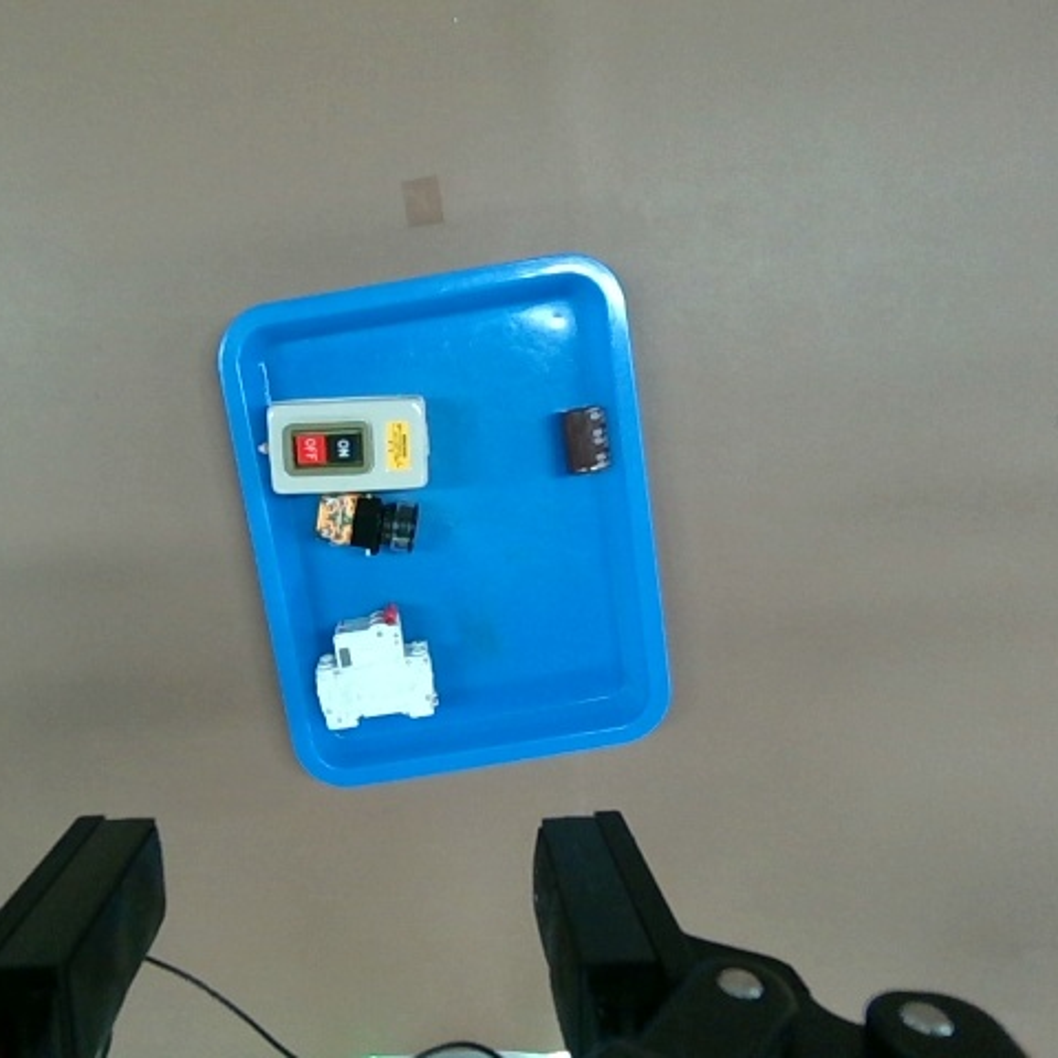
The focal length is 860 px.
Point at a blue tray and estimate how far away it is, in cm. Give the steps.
Location: (525, 585)
Edges: (413, 281), (491, 764)
Size in pixels = sqrt((491 - 413)**2 + (764 - 281)**2) = 489 px
True size ~ 33.3 cm
Depth = focal length * true size / size in pixels = 860 * 33.3 / 489 = 58.6 cm
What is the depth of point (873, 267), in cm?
57.0
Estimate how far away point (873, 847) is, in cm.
64.5
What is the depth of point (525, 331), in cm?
57.6
